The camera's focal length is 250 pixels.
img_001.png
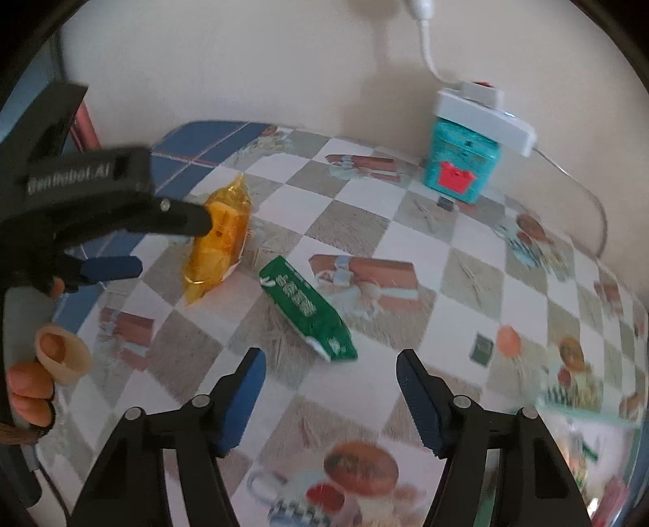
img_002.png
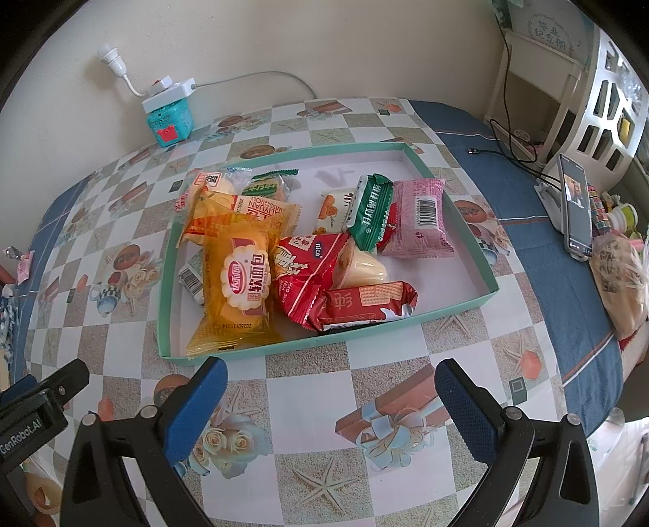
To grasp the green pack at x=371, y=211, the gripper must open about 2.5 centimeters.
